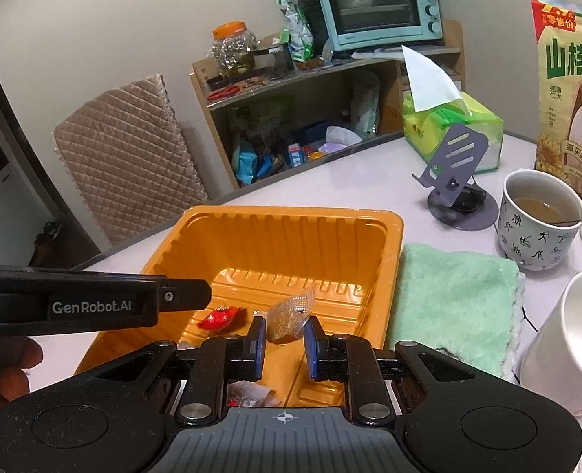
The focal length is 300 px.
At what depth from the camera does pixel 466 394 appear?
0.183 ft

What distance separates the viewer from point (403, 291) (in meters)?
0.23

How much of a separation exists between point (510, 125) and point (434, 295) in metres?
0.93

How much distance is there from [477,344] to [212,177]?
1.22 m

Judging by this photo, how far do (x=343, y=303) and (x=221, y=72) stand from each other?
0.85m

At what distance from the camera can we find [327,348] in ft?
0.32

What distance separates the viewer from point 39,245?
2.03 m

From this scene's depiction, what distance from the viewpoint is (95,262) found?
41.0cm

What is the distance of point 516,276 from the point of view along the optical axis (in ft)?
0.66

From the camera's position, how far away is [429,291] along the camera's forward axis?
21.8cm

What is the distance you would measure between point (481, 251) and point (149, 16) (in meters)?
1.20

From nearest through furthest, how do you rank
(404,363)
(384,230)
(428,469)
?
(428,469) < (404,363) < (384,230)

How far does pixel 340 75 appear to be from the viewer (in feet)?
3.67

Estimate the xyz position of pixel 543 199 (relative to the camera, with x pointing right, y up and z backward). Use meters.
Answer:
(0.245, 0.039, -0.219)

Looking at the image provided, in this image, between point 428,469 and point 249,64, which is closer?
point 428,469

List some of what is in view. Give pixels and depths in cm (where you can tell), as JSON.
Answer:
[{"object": "clear-wrapped brown candy", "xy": [287, 318]}, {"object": "green cloth", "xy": [452, 302], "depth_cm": 20.4}]

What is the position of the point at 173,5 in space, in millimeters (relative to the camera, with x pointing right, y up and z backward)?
(-413, 838, -803)

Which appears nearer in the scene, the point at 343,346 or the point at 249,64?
the point at 343,346
